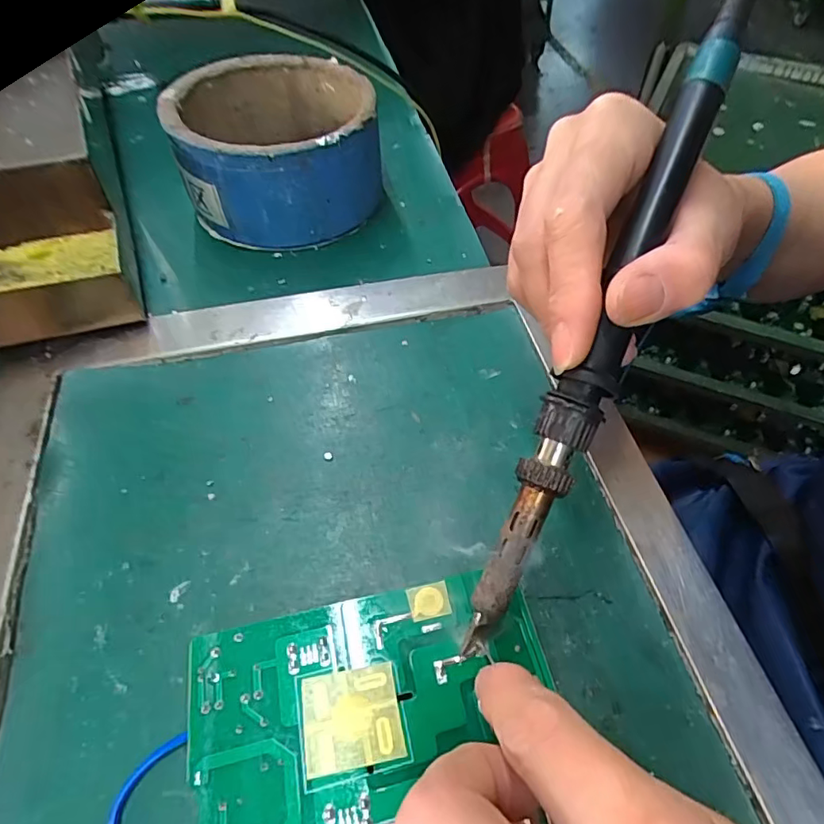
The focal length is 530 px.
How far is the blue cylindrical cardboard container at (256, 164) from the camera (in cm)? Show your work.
Edge pixels: (158, 121), (378, 121)
Actual size ≈ 14.0 cm
Size in pixels = 378 - 158 = 220 px
Depth = focal length * actual size / size in pixels = 530 * 14.0 / 220 = 33.7 cm
